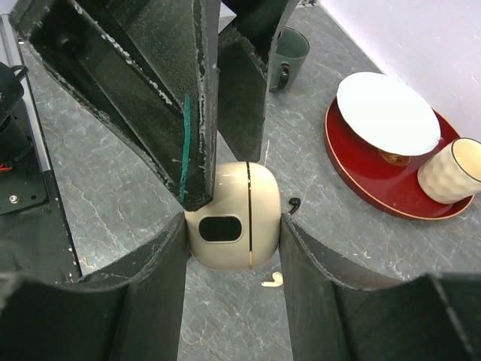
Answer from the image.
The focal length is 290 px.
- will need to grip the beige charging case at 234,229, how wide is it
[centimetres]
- Around 4.3 cm
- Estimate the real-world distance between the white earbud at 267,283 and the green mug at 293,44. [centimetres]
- Around 43.0 cm
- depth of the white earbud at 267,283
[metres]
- Around 0.390 m
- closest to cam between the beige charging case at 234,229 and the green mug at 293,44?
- The beige charging case
